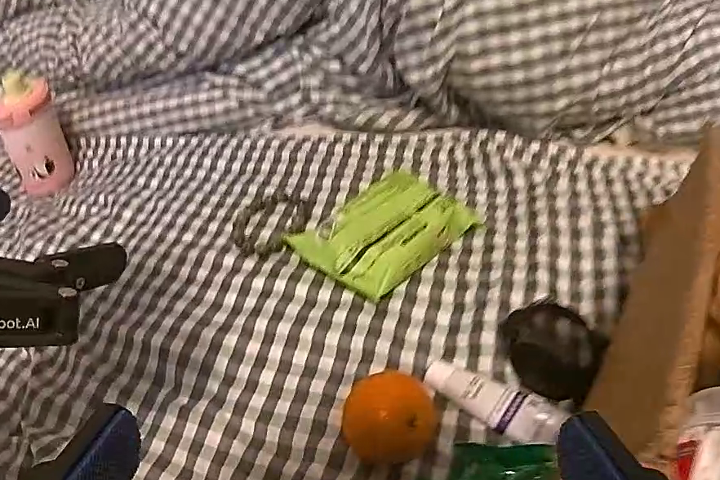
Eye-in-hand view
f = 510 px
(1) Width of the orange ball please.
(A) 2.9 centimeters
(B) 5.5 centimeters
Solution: B
